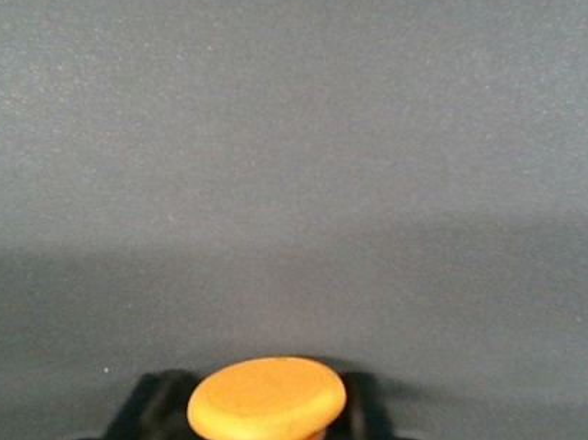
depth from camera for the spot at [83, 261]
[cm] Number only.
15.5
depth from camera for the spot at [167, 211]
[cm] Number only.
15.3
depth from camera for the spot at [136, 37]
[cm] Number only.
14.9
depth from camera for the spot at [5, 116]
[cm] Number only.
15.2
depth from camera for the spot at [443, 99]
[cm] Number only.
14.8
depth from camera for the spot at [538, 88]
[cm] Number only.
14.6
